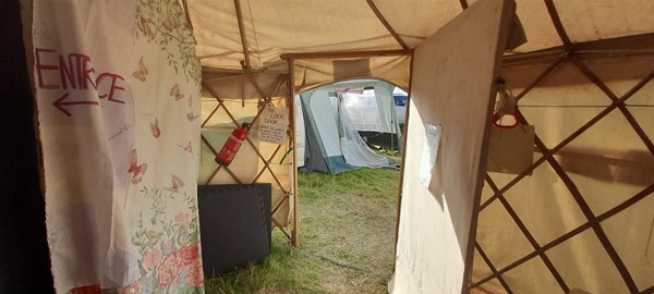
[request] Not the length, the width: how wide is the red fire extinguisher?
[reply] 0.10 m.
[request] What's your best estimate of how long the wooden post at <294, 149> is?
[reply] 1.57 m.
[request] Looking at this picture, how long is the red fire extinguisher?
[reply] 0.36 m.
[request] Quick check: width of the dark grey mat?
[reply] 0.64 m.
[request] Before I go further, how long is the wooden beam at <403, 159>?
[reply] 1.48 m.
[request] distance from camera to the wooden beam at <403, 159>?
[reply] 2.73 m.
